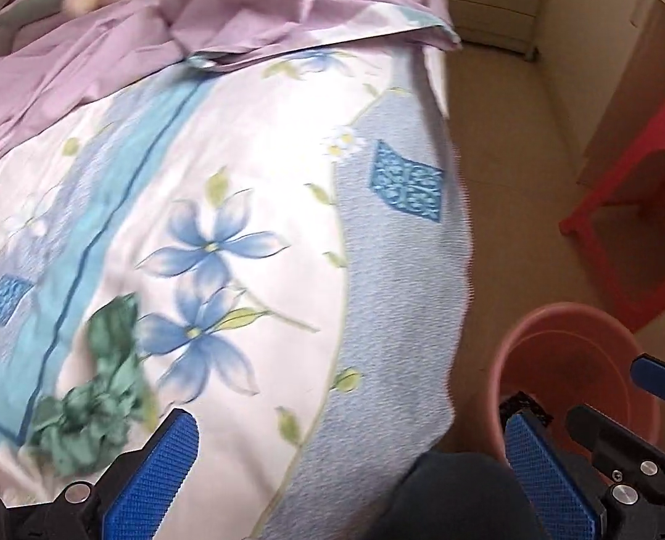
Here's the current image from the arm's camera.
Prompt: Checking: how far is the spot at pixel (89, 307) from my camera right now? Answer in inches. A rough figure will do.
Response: Approx. 12 inches

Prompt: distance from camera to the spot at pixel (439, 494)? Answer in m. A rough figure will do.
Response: Approx. 0.20 meters

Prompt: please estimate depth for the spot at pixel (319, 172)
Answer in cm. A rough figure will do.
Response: Approx. 40 centimeters

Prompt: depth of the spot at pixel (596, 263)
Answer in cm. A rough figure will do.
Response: Approx. 71 centimeters

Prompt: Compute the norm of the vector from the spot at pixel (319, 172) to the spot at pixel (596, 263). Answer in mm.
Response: Approx. 682 millimeters

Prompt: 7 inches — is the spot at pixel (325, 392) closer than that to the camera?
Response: No

